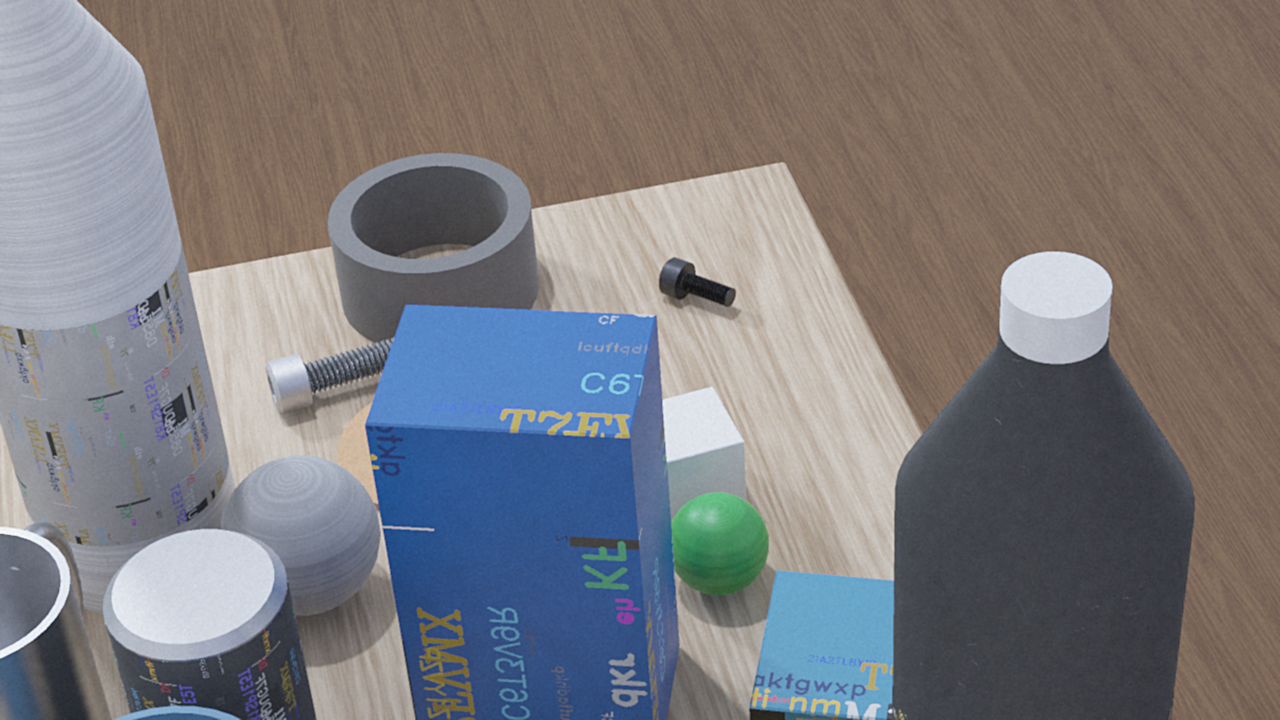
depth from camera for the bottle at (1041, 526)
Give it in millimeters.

Approximately 687 millimeters

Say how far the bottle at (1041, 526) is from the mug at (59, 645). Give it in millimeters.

Approximately 384 millimeters

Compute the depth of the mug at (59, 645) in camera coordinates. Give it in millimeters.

Approximately 886 millimeters

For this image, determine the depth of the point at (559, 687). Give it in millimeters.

Approximately 930 millimeters

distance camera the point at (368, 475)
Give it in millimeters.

Approximately 1093 millimeters

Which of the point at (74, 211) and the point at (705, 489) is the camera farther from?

The point at (705, 489)

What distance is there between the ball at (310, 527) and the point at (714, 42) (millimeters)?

Approximately 1716 millimeters

